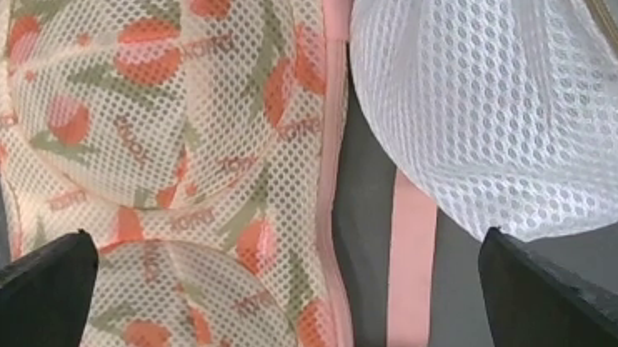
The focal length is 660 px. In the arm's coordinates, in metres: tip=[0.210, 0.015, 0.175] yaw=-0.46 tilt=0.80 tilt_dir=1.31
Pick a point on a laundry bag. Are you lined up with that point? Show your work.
Laundry bag: at (167, 12)
Going straight down, the gripper lands at: (359, 166)
Offset right in the picture ~ -0.076 m
Offset up in the picture ~ 0.067 m
Picture right, in the arm's axes = (cos(yaw), sin(yaw)) = (cos(-0.46), sin(-0.46)) = (0.896, -0.444)
Picture up, in the arm's axes = (-sin(yaw), cos(yaw)) = (0.444, 0.896)
Move = offset right * picture right + offset up * picture up = -0.076 * (0.896, -0.444) + 0.067 * (0.444, 0.896) = (-0.038, 0.094) m
New position = tip + move = (0.210, 0.015) + (-0.038, 0.094) = (0.172, 0.109) m
Length of the move = sqrt((-0.038)**2 + 0.094**2) = 0.101 m
Lined up (within 0.02 m)? 0.101 >= 0.02, so no
